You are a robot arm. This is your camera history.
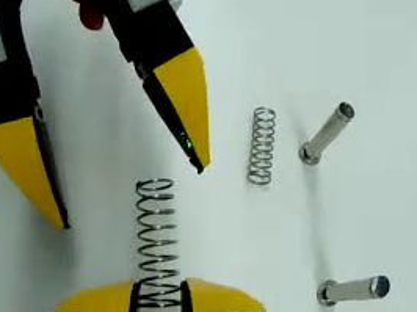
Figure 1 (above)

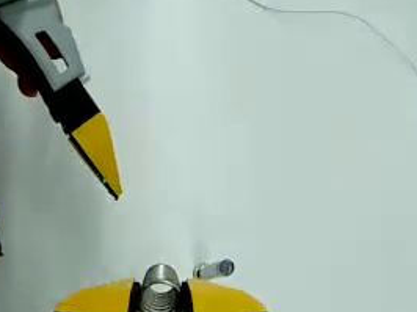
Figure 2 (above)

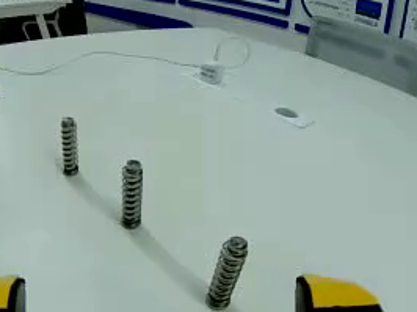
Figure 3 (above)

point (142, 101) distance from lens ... 49.1 centimeters.
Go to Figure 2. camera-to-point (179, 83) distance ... 32.2 centimeters.
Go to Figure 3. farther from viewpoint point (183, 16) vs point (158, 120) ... Point (183, 16).
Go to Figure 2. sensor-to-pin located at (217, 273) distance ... 20.3 centimeters.
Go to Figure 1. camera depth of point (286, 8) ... 29.3 centimeters.
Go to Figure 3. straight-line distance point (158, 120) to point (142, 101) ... 6.8 centimeters.
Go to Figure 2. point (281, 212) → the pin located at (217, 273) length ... 11.0 centimeters.
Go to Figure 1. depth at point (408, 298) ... 19.1 centimeters.
